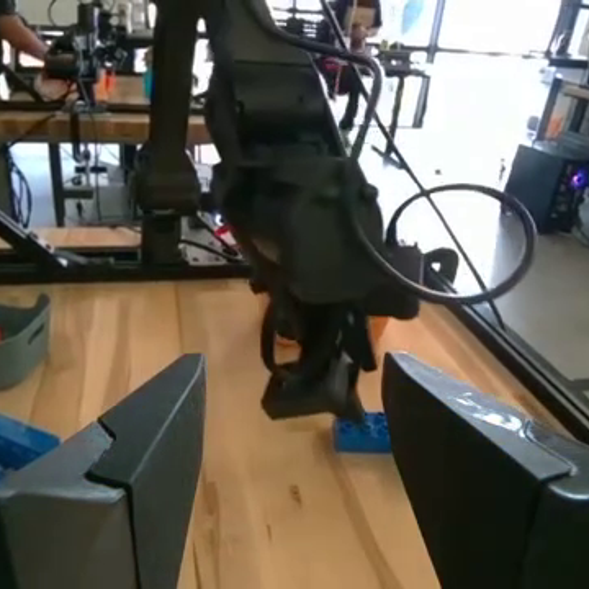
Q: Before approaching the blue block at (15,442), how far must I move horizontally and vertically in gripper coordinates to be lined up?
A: 19.3 centimeters to the left; 19.0 centimeters down.
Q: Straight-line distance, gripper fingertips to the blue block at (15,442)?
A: About 35.9 centimeters.
